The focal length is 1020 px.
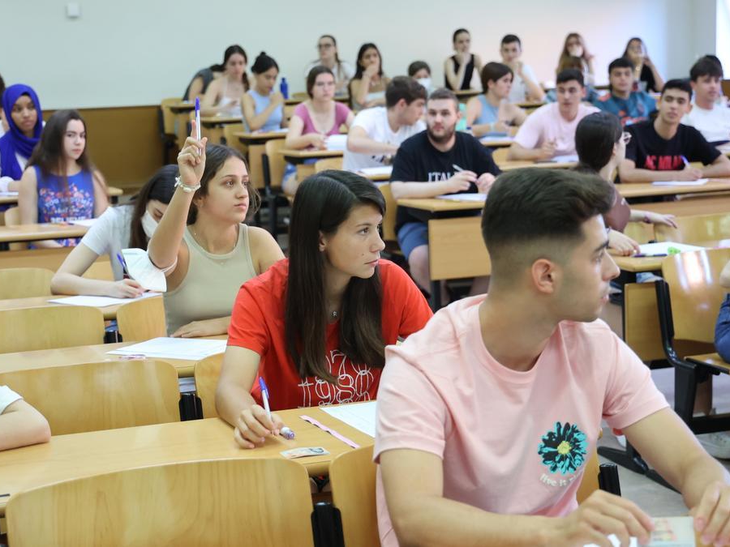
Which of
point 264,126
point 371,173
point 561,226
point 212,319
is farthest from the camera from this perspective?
point 264,126

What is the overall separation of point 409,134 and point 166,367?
4157 millimetres

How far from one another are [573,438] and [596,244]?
29 cm

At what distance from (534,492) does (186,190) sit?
1.45 meters

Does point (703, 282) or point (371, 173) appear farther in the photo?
point (371, 173)

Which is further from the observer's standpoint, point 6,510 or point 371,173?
point 371,173

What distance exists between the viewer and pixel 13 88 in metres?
5.47

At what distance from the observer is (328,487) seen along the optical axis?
2.01m

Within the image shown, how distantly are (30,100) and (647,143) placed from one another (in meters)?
3.31

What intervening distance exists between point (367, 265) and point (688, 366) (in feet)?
4.80

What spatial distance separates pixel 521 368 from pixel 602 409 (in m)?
0.15

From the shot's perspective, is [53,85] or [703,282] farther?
[53,85]

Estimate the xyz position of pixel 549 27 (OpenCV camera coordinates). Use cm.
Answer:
(222, -296, 1232)

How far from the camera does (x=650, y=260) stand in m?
3.47

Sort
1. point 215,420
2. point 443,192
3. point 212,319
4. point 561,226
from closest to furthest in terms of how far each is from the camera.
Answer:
point 561,226 < point 215,420 < point 212,319 < point 443,192

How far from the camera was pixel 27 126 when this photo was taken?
5.52m

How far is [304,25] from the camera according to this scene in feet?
36.8

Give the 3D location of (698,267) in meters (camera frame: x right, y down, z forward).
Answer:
(1.07, -0.02, 3.29)

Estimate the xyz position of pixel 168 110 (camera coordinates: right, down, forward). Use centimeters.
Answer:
(-195, -162, 1006)

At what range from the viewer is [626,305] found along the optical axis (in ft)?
10.9

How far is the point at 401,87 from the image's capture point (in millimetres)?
5930

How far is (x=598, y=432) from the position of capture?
5.05 feet

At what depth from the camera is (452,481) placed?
145cm
